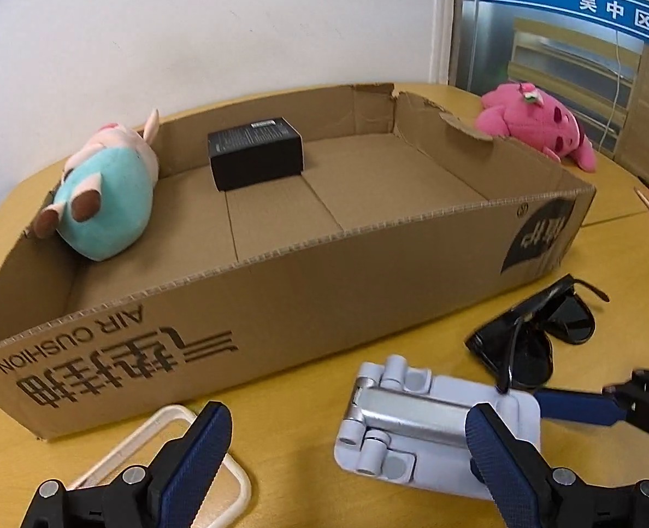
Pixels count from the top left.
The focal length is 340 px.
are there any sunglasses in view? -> yes, a black pair
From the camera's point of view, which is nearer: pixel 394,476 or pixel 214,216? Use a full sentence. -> Looking at pixel 394,476 and pixel 214,216, the camera sits closer to pixel 394,476.
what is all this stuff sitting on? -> it's on a yellowish wooden table.
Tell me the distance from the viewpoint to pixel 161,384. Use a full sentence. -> By my estimate, pixel 161,384 is 15.2 cm from the camera.
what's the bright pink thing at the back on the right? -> it's a pink plush toy lying on the table.
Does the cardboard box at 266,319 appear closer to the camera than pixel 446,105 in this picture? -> yep
